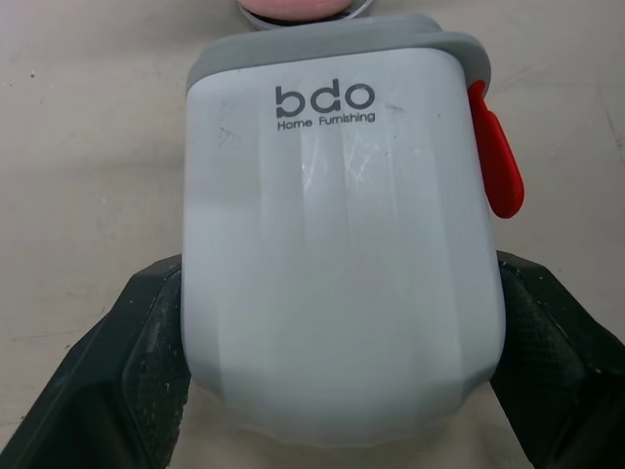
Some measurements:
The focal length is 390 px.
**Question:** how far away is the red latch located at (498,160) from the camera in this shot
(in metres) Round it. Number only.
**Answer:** 0.08

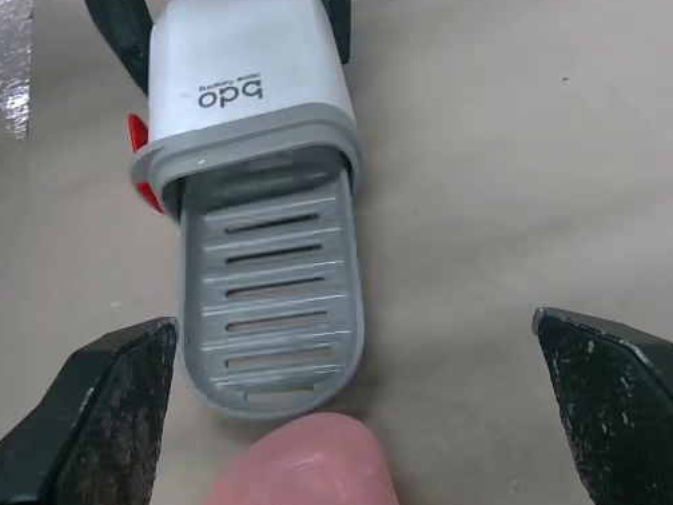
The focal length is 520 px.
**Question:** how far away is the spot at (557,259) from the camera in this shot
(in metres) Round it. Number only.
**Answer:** 0.16

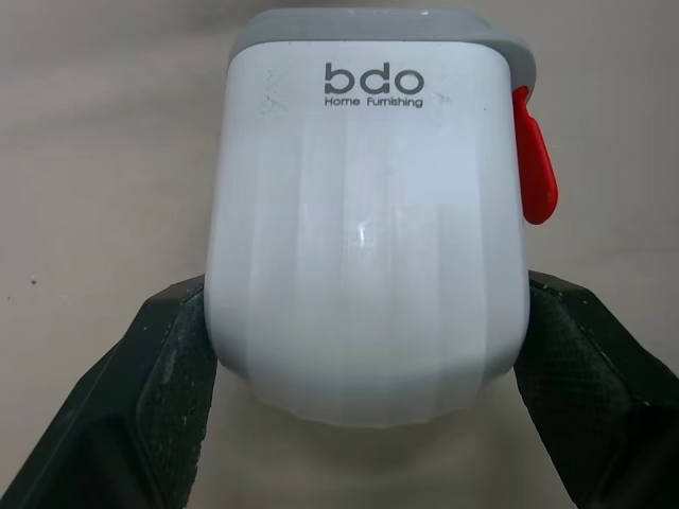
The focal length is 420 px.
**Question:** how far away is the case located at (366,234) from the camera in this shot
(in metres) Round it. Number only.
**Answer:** 0.07

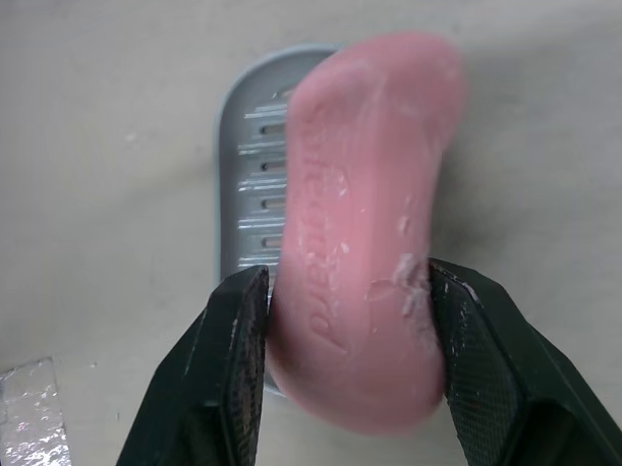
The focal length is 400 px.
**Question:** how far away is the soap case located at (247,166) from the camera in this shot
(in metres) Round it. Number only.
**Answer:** 0.12

